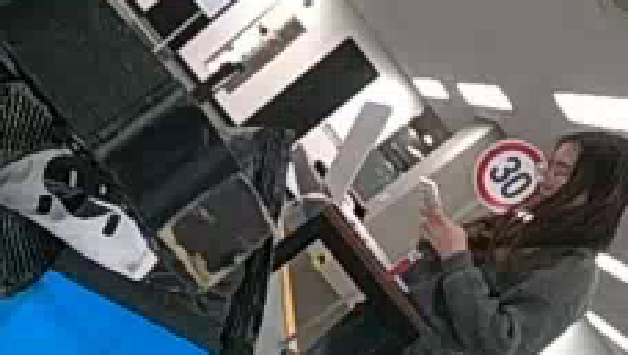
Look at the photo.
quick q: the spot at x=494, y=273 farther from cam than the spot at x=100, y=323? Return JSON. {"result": true}
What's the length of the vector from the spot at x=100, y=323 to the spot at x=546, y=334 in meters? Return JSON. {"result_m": 1.06}
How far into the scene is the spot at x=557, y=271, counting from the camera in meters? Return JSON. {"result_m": 1.35}
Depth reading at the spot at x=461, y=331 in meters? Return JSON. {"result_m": 1.31}
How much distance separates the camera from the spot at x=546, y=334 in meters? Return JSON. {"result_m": 1.30}
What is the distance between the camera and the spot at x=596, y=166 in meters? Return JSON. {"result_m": 1.46}
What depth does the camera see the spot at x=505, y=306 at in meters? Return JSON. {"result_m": 1.32}
